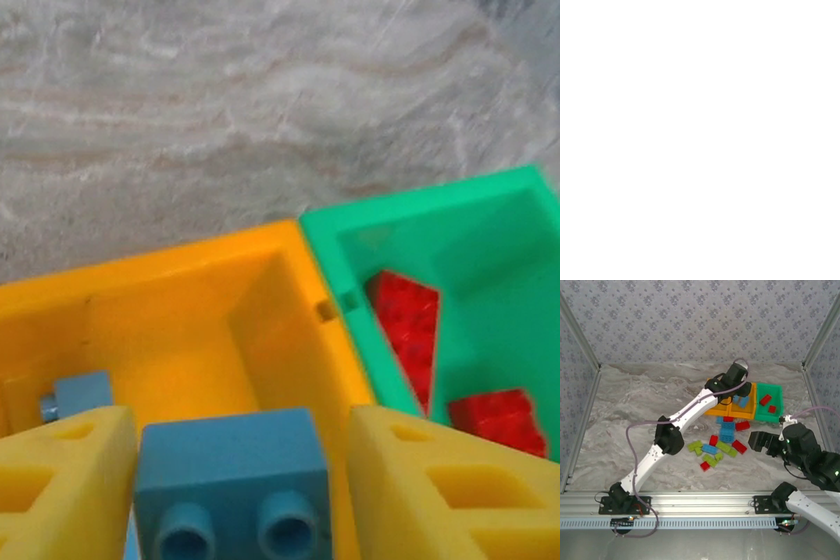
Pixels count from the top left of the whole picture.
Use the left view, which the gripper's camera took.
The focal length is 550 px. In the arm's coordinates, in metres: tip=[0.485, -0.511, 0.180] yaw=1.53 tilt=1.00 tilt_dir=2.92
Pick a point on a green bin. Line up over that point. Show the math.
Green bin: pixel (505, 300)
Where the gripper would land: (241, 436)
Gap right in the picture ≈ 0.158 m
Gap up in the picture ≈ 0.085 m
Picture right, in the arm's axes = (cos(yaw), sin(yaw)) = (cos(1.53), sin(1.53)) = (0.041, 0.999)
Picture up, in the arm's axes = (-sin(yaw), cos(yaw)) = (-0.999, 0.041)
Move = gap right × picture right + gap up × picture up = 0.158 × (0.041, 0.999) + 0.085 × (-0.999, 0.041) = (-0.078, 0.161) m
Target = tip + move = (0.485, -0.511) + (-0.078, 0.161) = (0.407, -0.350) m
Length of the move = √((-0.078)² + 0.161²) = 0.179 m
Lined up already (within 0.02 m)? 0.179 ≥ 0.02, so no
